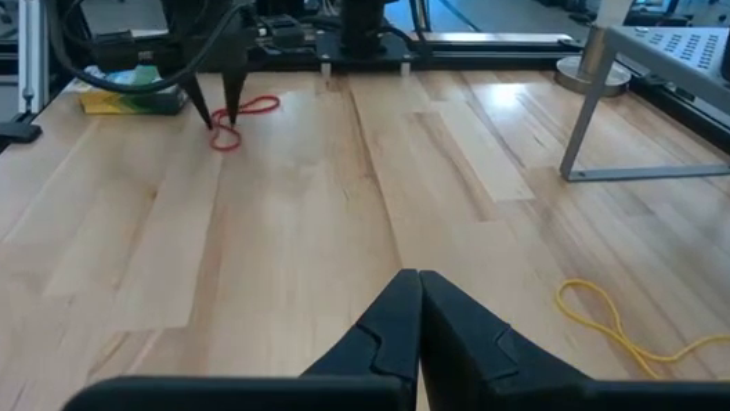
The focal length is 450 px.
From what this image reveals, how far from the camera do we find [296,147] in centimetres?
44.4

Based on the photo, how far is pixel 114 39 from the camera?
1.299ft

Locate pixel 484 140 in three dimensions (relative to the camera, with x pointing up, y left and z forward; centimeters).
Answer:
(6.8, -12.7, 47.0)

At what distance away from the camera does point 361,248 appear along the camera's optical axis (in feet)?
1.08

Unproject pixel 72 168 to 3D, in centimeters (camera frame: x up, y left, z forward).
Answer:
(3.3, 25.6, 40.0)

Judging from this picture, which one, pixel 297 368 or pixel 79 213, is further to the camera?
pixel 79 213

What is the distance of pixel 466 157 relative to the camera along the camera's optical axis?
0.44 meters

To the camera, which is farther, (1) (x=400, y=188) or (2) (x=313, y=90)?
(2) (x=313, y=90)

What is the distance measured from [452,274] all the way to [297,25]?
0.998ft

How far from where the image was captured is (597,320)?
0.917ft

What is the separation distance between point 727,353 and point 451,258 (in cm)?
17.8

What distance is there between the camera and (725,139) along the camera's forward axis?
47.0cm

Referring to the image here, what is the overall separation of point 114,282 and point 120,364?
0.221ft

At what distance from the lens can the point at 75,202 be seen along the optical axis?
361mm

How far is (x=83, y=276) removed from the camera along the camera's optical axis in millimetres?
299

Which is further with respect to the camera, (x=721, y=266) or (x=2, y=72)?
(x=2, y=72)

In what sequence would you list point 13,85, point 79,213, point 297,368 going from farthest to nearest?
point 13,85 > point 79,213 > point 297,368

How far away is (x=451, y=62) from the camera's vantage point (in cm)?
63.3

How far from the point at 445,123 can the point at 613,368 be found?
0.31 metres

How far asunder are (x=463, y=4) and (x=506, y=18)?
44.8cm

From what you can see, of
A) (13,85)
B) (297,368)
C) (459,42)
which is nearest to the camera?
(297,368)

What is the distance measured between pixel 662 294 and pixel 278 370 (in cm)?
26.1

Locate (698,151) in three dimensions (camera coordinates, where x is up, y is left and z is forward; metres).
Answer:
(0.059, -0.364, 0.471)
